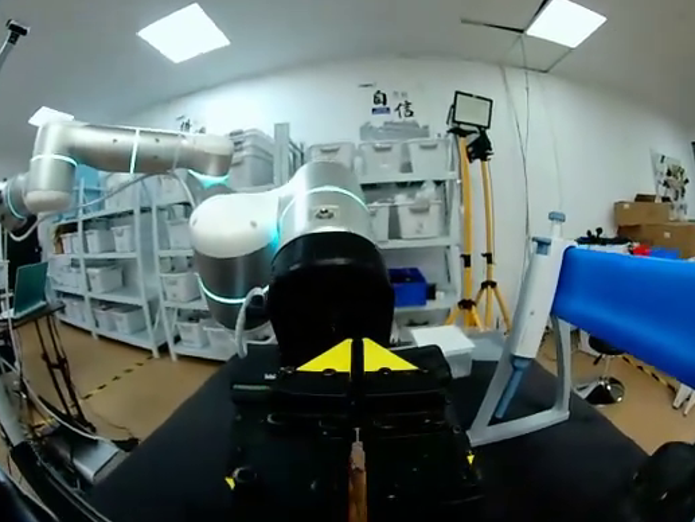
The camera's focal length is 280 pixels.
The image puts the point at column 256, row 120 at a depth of 2.30 meters.
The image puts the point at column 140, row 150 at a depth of 0.44 meters.
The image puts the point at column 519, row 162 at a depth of 2.12 meters.
